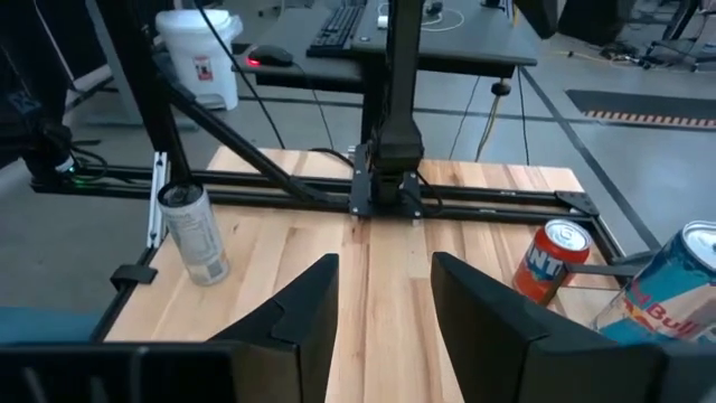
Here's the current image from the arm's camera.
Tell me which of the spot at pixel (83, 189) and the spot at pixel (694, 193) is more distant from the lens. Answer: the spot at pixel (694, 193)
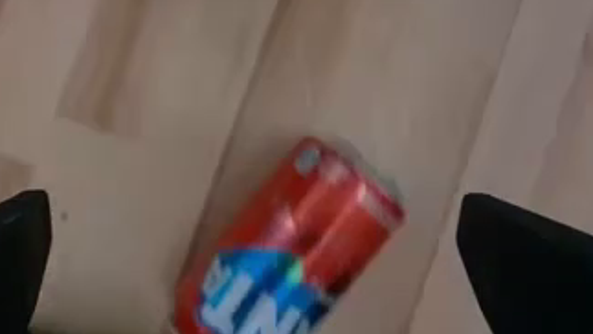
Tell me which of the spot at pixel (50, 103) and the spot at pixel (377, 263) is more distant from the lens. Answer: the spot at pixel (377, 263)
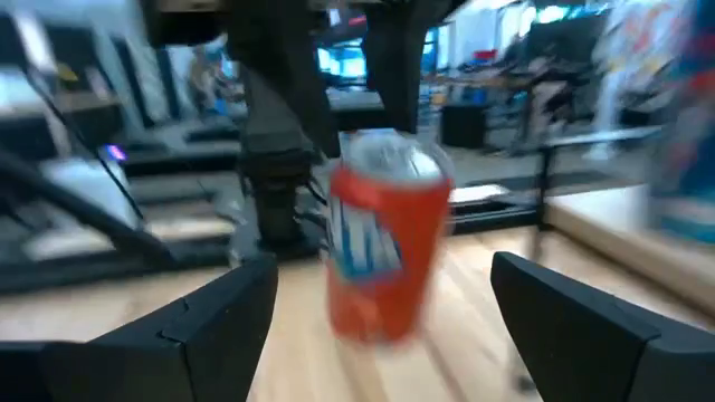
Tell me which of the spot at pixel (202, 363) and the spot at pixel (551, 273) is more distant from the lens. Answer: the spot at pixel (551, 273)
